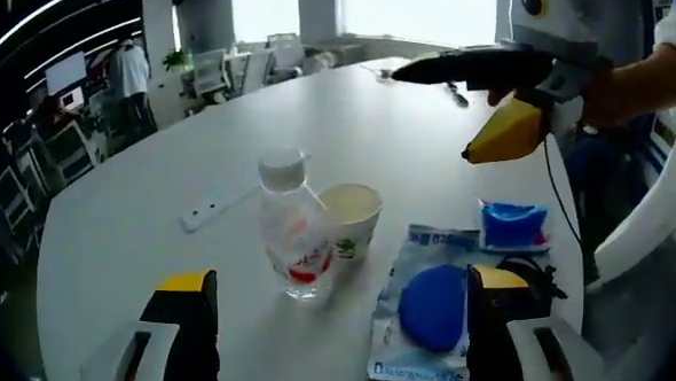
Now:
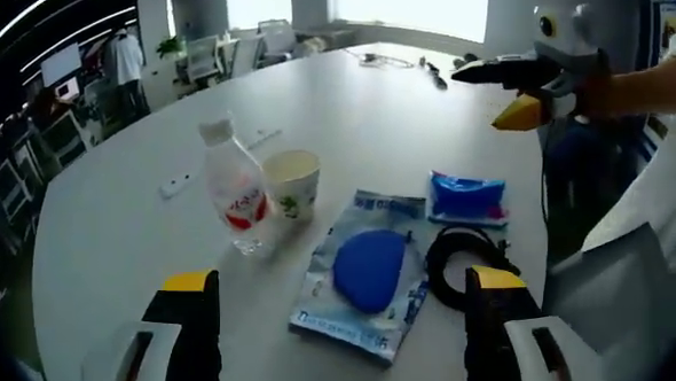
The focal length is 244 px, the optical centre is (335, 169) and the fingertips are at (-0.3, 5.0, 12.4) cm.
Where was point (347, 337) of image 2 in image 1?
out of view
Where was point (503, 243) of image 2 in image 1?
[549, 269]
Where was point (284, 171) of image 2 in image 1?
[344, 211]
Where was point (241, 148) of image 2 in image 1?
[309, 194]
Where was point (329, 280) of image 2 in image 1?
[396, 325]
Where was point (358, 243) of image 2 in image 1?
[421, 283]
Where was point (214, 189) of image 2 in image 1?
[268, 236]
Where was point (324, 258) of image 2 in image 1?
[389, 302]
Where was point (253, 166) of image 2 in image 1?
[318, 210]
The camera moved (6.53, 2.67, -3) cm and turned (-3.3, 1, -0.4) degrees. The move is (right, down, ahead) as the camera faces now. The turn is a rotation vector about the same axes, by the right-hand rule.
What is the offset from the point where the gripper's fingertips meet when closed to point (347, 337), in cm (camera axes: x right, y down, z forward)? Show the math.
Same point in image 1: out of view, so can't triangulate
Estimated depth ≈ 18.2 cm
Right of the camera ≈ 1.1 cm
Down from the camera ≈ 15.1 cm
Offset = (right, down, depth) - fingertips = (1.1, 15.1, 18.2) - (-0.3, 5.0, 12.4) = (1.4, 10.1, 5.8) cm
Between the fingers? no
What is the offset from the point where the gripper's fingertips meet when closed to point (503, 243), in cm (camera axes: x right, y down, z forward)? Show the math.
Same point in image 1: (549, 269)
Lens distortion: too large to triangulate
Estimated depth ≈ 25.5 cm
Right of the camera ≈ 22.2 cm
Down from the camera ≈ 9.8 cm
Offset = (right, down, depth) - fingertips = (22.2, 9.8, 25.5) - (-0.3, 5.0, 12.4) = (22.5, 4.8, 13.1) cm
Between the fingers? no
